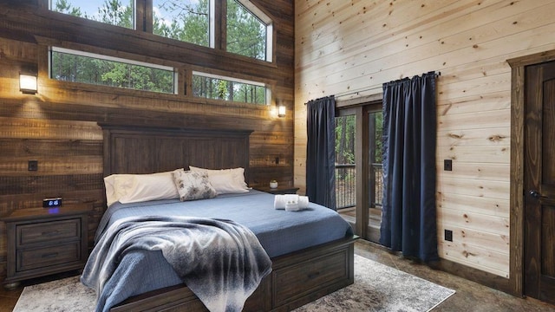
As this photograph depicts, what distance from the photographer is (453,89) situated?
3.07 m

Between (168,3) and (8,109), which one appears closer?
(8,109)

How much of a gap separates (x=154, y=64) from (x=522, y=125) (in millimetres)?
4213

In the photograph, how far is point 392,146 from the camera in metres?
3.59

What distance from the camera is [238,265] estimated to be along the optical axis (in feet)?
6.41

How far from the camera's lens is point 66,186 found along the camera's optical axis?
3.30 m

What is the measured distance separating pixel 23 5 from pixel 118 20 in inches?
36.1

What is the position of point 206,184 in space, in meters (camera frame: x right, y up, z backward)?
(-0.88, -0.35, -3.58)

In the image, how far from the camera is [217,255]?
6.20ft

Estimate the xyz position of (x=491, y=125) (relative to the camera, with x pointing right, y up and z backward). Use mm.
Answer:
(2084, 300, -2787)

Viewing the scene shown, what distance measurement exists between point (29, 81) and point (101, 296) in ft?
8.51

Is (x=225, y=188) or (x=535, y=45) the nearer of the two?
(x=535, y=45)

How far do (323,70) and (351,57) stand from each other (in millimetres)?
598

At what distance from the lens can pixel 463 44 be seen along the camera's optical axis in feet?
9.80

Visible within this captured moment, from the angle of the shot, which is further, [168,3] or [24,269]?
[168,3]

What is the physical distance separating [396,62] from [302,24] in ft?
7.23

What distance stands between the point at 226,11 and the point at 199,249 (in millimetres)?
3968

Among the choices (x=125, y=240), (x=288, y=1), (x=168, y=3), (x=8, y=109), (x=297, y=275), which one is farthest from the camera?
(x=288, y=1)

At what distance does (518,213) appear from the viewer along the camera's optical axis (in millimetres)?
2613

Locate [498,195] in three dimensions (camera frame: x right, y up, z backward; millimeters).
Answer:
(2122, -379, -2748)

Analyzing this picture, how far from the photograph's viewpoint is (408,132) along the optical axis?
338 cm

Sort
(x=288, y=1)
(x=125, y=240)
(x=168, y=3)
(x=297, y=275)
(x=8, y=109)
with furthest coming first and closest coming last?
(x=288, y=1), (x=168, y=3), (x=8, y=109), (x=297, y=275), (x=125, y=240)

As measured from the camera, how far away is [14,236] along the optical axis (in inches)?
104
